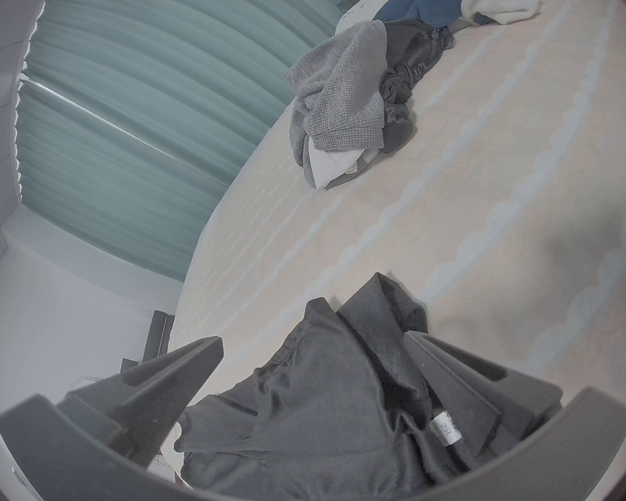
<question>How far into the scene is pixel (302, 156), counting from the camera?</question>
<answer>The distance from the camera to pixel (302, 156) comes out to 0.33 m.</answer>
<question>depth of pixel (237, 89)</question>
<answer>From the viewpoint of this photo, pixel (237, 89) is 0.93 m away.</answer>
<question>Tell me the distance from the viewpoint to pixel (342, 347).</question>
<answer>The depth of pixel (342, 347) is 0.15 m.</answer>
